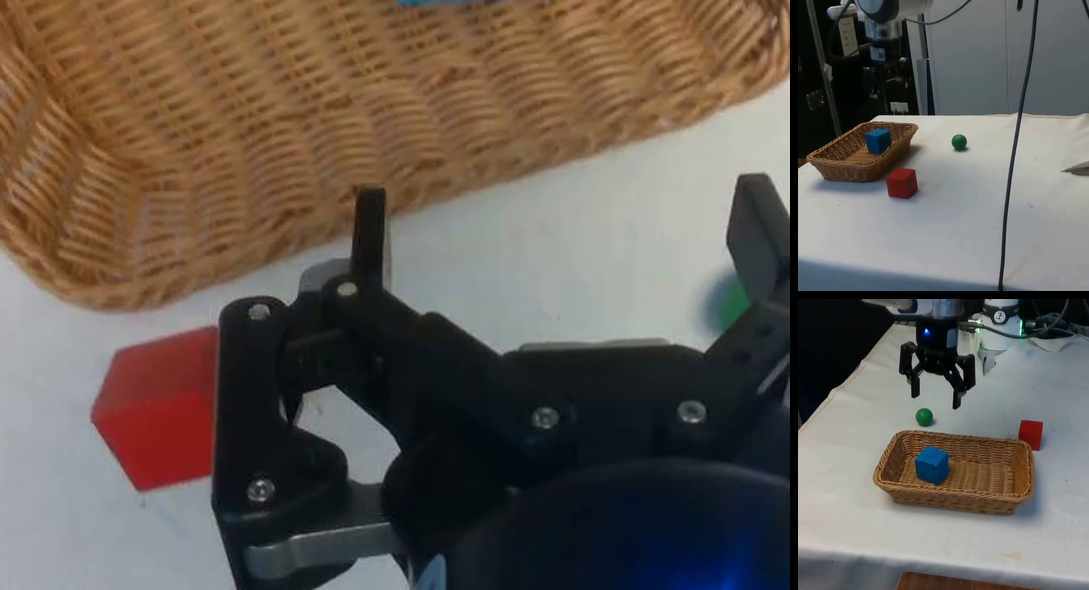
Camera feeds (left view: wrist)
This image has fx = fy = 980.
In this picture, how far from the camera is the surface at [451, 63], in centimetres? About 36.9 centimetres
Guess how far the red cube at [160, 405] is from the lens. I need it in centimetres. About 41.6 centimetres
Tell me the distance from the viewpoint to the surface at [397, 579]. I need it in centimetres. About 54.5 centimetres
